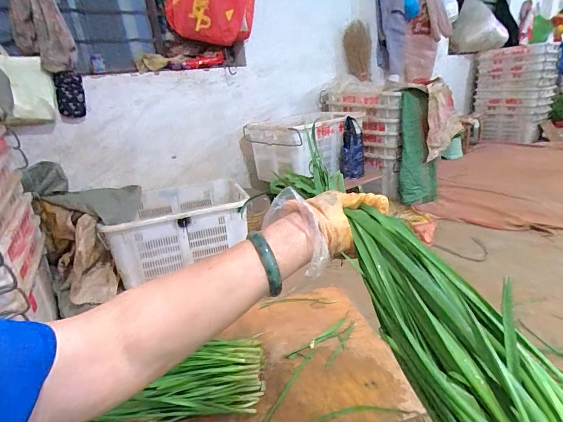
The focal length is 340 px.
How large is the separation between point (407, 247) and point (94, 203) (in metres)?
1.60

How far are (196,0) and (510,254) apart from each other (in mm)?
1997

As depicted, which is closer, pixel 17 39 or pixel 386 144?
pixel 17 39

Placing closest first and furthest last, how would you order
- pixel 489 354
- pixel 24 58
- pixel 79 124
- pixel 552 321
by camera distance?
pixel 489 354
pixel 552 321
pixel 24 58
pixel 79 124

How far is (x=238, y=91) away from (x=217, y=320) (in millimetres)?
2099

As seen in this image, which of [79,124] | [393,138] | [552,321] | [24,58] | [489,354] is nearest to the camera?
[489,354]

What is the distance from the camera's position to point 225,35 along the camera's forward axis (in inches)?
77.61

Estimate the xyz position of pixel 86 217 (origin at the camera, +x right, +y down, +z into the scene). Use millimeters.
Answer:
(-789, 25, 1393)

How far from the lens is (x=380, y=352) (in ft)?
2.31

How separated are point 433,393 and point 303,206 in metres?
0.19

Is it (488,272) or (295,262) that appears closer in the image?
(295,262)

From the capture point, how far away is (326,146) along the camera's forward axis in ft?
6.87

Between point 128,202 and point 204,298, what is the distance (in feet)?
5.25

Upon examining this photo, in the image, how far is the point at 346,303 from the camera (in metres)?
0.84

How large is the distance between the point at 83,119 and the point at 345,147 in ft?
4.60

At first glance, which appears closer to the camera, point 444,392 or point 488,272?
point 444,392

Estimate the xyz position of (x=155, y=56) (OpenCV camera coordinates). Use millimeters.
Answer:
(-594, -727, 1618)

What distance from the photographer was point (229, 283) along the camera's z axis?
306mm

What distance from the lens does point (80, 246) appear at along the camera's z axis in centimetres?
129.0

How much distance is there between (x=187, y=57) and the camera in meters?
1.85

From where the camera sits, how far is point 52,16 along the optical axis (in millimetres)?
1390

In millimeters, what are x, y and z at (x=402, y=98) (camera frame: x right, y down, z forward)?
(752, -701, 2142)

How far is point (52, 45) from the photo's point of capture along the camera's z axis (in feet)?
4.65
